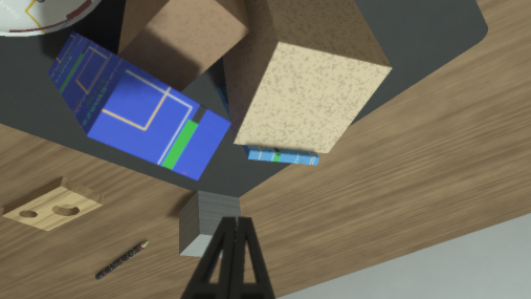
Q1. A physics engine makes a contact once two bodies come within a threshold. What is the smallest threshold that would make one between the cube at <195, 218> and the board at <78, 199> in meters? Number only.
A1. 0.097

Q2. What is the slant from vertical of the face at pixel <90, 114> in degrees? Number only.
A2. 0

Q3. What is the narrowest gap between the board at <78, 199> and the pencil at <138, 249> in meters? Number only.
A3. 0.120

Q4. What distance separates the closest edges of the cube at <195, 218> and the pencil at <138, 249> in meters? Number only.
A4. 0.083

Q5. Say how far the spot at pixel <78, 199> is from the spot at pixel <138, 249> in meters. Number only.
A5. 0.159

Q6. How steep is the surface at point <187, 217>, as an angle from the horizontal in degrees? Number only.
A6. 90

